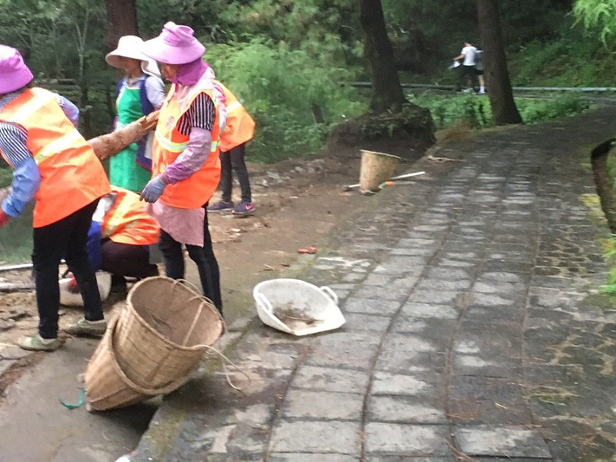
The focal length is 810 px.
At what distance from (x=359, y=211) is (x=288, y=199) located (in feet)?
4.82

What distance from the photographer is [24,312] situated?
204 inches

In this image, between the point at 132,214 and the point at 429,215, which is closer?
the point at 132,214

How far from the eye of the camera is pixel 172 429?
3.50 meters

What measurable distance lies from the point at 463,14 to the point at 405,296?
23765 millimetres

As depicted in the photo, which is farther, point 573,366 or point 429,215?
point 429,215

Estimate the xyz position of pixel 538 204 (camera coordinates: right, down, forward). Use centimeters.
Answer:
(227, -26, 808)

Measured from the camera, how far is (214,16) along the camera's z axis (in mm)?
23344

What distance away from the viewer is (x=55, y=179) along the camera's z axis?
416 centimetres

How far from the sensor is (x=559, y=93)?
73.1ft

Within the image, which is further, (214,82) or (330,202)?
(330,202)

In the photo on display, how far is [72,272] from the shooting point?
478 centimetres

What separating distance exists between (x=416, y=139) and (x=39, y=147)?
355 inches

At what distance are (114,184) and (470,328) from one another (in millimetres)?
2638

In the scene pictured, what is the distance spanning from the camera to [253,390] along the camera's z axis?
387 cm

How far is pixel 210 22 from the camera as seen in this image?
2341 centimetres

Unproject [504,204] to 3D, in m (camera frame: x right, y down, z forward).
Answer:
(1.97, -0.26, 8.21)

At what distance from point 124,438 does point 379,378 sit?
1237 mm

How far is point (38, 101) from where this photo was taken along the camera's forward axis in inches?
165

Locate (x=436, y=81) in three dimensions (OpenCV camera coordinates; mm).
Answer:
(4496, -5264, 28433)

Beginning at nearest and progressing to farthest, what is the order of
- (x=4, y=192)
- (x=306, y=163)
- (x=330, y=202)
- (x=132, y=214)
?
(x=4, y=192) → (x=132, y=214) → (x=330, y=202) → (x=306, y=163)

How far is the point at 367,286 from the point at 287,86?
13050 mm

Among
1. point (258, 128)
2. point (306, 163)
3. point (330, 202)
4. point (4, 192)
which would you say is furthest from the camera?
point (258, 128)
